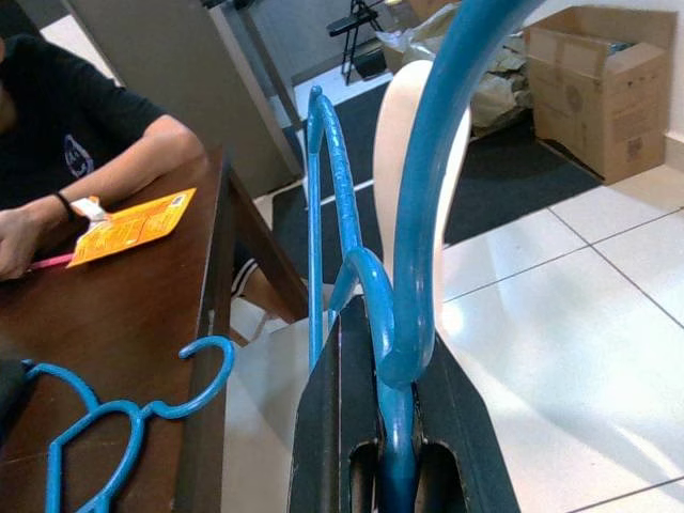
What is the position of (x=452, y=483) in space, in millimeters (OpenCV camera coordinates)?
(17, 33, 62)

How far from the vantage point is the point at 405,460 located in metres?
0.066

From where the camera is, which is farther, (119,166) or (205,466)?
(119,166)

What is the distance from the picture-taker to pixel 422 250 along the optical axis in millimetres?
65

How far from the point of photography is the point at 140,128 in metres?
0.734

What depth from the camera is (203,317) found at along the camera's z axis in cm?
34.5

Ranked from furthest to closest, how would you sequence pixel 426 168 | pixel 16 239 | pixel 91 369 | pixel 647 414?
pixel 647 414 → pixel 16 239 → pixel 91 369 → pixel 426 168

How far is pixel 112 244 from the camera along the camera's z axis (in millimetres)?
517

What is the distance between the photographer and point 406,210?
0.206ft

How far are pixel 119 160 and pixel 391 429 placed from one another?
71.3 cm

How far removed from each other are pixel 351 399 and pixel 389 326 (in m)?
0.013

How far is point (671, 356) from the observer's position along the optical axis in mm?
885

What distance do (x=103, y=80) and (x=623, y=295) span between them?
117.6 cm

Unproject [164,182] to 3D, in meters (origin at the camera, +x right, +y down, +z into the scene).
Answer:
(-0.258, -0.106, 0.667)

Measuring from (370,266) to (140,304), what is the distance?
0.355 m

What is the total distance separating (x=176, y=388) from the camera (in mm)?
282

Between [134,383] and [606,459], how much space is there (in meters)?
0.846

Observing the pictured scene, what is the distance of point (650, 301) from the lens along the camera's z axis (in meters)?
0.993

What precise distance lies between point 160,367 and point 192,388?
3.8 cm

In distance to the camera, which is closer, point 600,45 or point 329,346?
point 329,346

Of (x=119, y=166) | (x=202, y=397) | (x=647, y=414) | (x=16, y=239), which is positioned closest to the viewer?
(x=202, y=397)

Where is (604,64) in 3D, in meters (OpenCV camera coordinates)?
(0.679, -0.471, 1.100)

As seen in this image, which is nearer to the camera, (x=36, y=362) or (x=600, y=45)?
(x=36, y=362)
